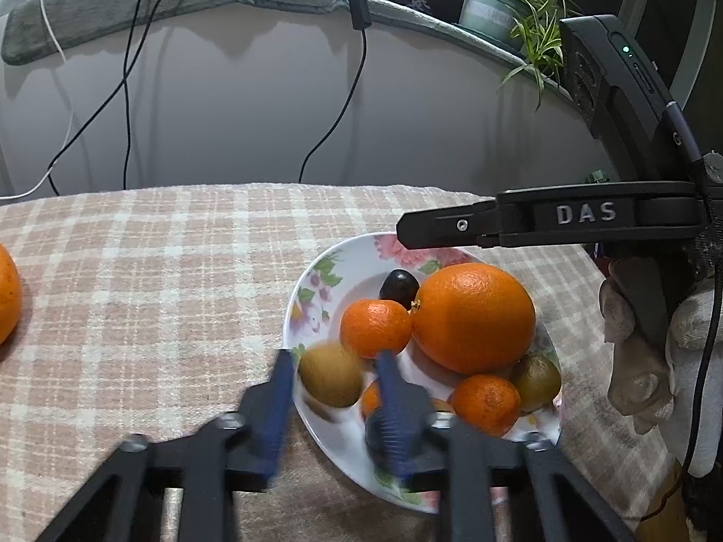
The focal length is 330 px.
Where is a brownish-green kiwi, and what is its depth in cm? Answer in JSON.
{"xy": [330, 374], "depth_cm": 13.7}
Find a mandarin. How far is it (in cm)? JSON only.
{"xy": [376, 328], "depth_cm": 16.0}
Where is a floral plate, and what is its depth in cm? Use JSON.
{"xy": [342, 262], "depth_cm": 19.5}
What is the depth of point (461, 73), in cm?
38.6
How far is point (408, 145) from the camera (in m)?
0.470
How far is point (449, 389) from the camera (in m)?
0.177
